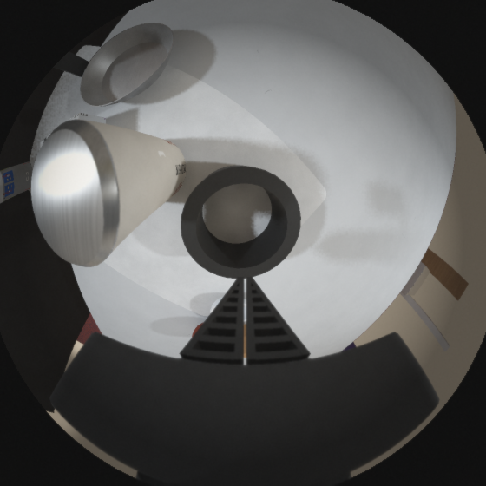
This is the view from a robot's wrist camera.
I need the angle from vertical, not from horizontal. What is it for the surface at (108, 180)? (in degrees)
45
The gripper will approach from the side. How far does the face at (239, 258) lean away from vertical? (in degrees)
0
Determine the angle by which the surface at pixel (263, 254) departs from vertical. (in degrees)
0
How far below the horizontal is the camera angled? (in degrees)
60
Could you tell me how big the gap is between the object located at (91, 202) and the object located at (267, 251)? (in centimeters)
1.5
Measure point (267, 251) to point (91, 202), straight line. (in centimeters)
14.3
